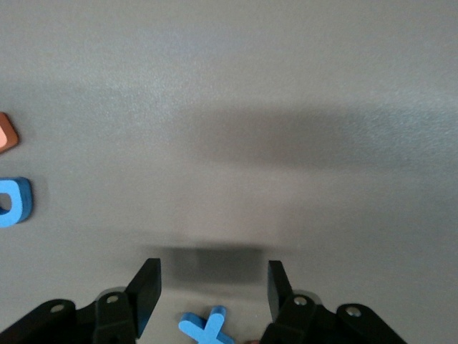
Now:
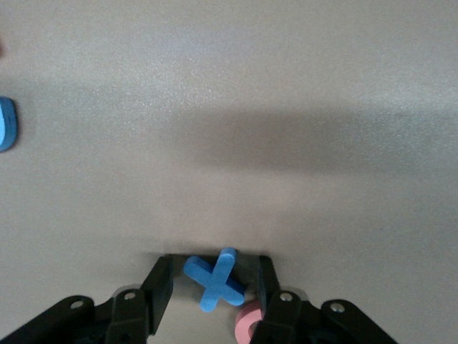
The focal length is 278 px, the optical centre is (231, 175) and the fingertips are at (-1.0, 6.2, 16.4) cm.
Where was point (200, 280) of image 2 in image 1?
[193, 335]
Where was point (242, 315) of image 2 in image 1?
out of view
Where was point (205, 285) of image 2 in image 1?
[198, 339]
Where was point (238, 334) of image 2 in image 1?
out of view
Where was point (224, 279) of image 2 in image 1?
[215, 334]
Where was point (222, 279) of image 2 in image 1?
[213, 334]
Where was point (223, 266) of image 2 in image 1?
[214, 322]
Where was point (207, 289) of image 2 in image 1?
[200, 342]
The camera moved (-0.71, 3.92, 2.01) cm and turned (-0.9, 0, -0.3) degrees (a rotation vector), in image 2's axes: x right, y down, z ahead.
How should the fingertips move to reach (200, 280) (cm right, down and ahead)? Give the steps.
In image 1: (193, 335)
Lens distortion: small
With the camera's turn undone = (193, 335) rotated by (0.9, 0, 0.3) degrees = (193, 329)
Parallax in y = 329 - 280 = 49 px
Pixels from centre = 329 - 175 = 154 px
Depth = (focal length * move down - pixels from centre * move ahead) / parallax = (278 * 3.92 - 154 * 2.01) / 49 = (1089.76 - 309.54) / 49 = 780.22 / 49 = 15.9 cm
Right of the camera = (x - centre x) * depth / focal length = (200 - 231) * 15.9 / 278 = -1.8 cm
Down from the camera = (y - centre y) * depth / focal length = (280 - 175) * 15.9 / 278 = 6.0 cm
Offset = (right, down, depth) - fingertips = (-1.8, 6.0, 15.9) - (-1.0, 6.2, 16.4) = (-0.8, -0.2, -0.5) cm
Is that point where the fingertips would close? yes
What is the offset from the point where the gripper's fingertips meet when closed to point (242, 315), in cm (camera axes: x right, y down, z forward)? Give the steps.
In image 1: out of view, so can't triangulate
Depth by eye ~ 15.4 cm
Right of the camera = (x - centre x) * depth / focal length = (242 - 231) * 15.4 / 278 = 0.6 cm
Down from the camera = (y - centre y) * depth / focal length = (315 - 175) * 15.4 / 278 = 7.8 cm
Offset = (right, down, depth) - fingertips = (0.6, 7.8, 15.4) - (-1.0, 6.2, 16.4) = (1.6, 1.6, -1.0) cm
Is that point where the fingertips would close? maybe
